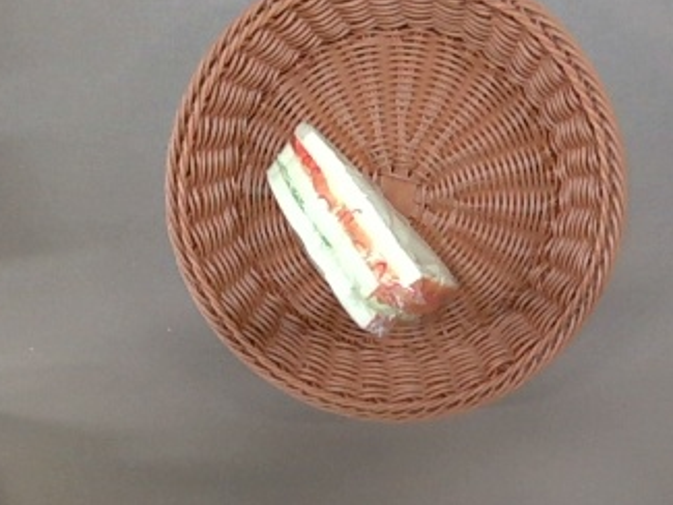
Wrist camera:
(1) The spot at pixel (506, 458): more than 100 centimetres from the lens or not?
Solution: No
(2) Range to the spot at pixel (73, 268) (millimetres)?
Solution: 601 millimetres
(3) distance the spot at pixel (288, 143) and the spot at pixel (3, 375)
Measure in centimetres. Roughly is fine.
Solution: 28 centimetres
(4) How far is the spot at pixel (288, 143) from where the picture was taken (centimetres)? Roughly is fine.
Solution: 55 centimetres
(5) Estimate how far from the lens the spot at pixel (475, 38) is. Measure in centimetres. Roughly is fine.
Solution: 53 centimetres
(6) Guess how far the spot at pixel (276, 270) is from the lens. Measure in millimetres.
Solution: 575 millimetres
